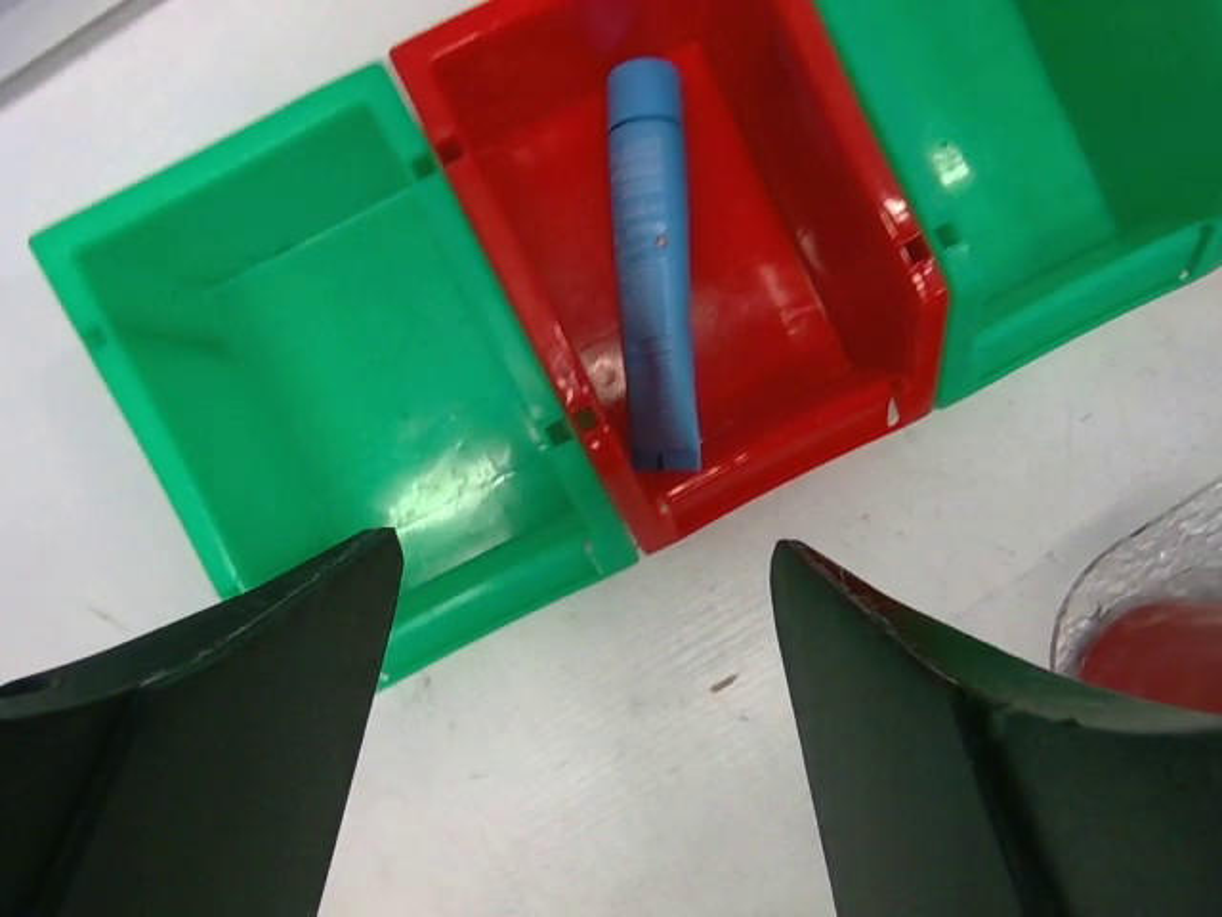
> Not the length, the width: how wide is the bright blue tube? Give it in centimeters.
2.6 cm
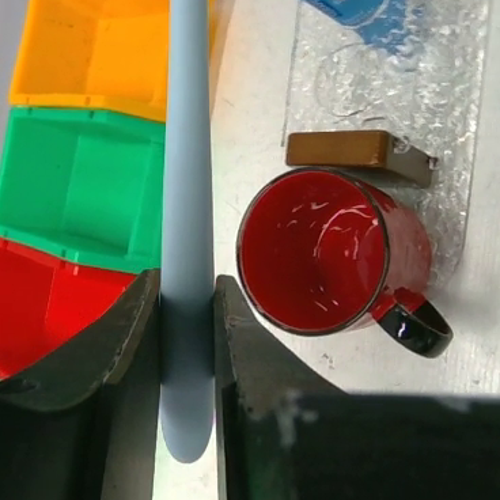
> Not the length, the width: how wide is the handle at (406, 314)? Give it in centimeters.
3.6 cm
